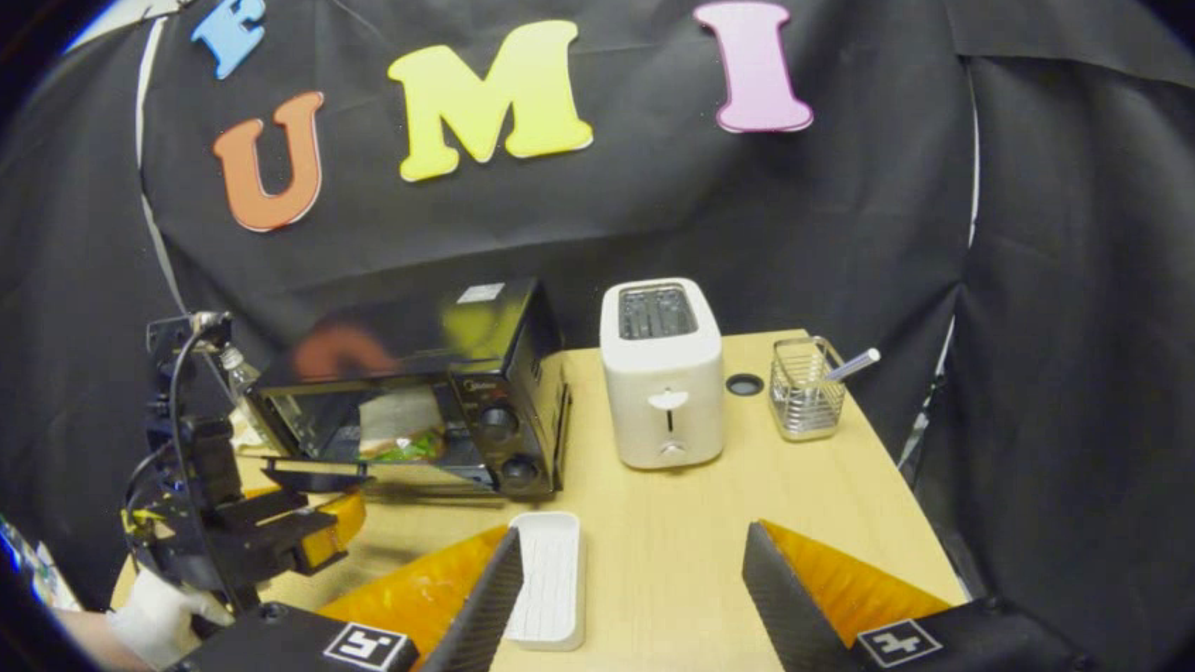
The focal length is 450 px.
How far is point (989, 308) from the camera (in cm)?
66.5
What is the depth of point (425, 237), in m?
0.769
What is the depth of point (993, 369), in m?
0.671
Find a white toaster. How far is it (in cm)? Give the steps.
Pixel: (661, 338)
Edges: (604, 379), (722, 367)
Apparent size = √((722 - 604)² + (379 - 367)²) = 119 px
True size ≈ 11.9 cm
Depth = focal length × true size / apparent size = 450 × 11.9 / 119 = 45.0 cm
